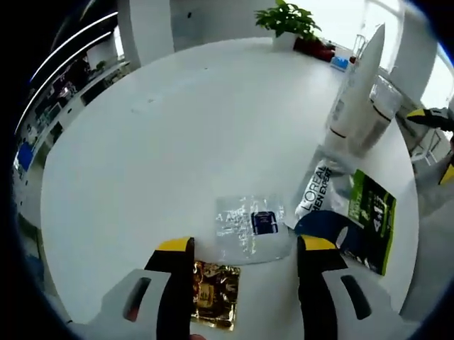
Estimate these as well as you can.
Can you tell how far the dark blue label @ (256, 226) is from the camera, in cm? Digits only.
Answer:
13.0
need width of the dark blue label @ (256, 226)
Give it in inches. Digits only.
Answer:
0.9
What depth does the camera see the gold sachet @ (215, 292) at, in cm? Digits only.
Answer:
9.6
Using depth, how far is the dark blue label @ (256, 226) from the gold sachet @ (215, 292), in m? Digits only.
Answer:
0.071
